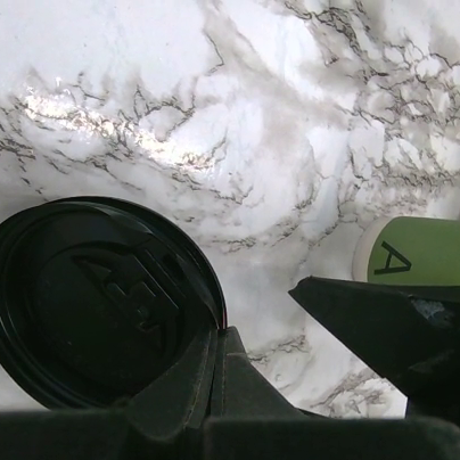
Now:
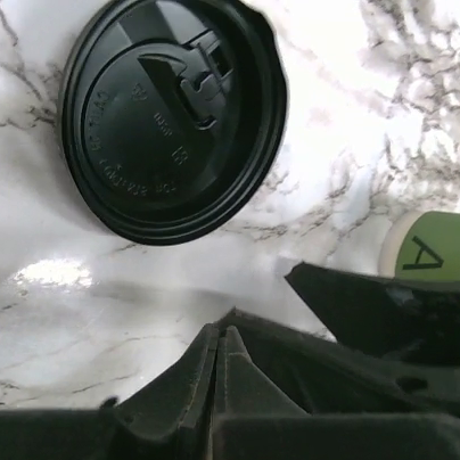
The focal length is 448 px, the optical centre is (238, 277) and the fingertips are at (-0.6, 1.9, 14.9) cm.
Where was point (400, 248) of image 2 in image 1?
[370, 254]
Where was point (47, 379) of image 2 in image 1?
[22, 398]
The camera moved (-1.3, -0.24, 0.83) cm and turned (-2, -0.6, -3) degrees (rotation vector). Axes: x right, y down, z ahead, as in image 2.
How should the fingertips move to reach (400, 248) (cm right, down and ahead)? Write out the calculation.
Same point in image 1: (370, 254)
Lens distortion: small
Without the rotation = (370, 254) rotated by (2, 0.6, 3) degrees = (377, 245)
Disparity in x = 377 - 400 = -23 px
Pixels from centre = 377 - 238 = 139 px
Depth = (focal length × move right - pixels from centre × move ahead) / disparity = (448 × (-1.3) - 139 × 0.83) / (-23) = (-582.4 - 115.37) / (-23) = -697.77 / (-23) = 30.3 cm
Right of the camera = (x - centre x) × depth / focal length = (400 - 238) × 30.3 / 448 = 11.0 cm
Down from the camera = (y - centre y) × depth / focal length = (248 - 277) × 30.3 / 448 = -2.0 cm
From the fingertips = (right, down, depth) - fingertips = (11.0, -2.0, 30.3) - (-0.6, 1.9, 14.9) = (11.6, -3.9, 15.4) cm
Is that point where the fingertips would close? no
